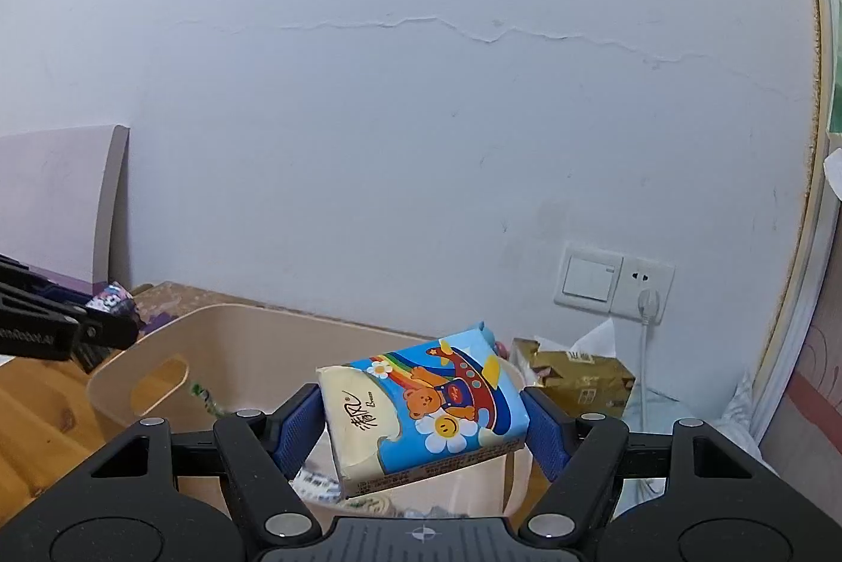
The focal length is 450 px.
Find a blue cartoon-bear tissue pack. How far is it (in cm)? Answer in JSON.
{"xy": [418, 412], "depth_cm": 12.6}
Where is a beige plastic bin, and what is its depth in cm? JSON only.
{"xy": [252, 356], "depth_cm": 41.2}
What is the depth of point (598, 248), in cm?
59.9
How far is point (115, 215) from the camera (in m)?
0.731
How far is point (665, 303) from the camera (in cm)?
59.7
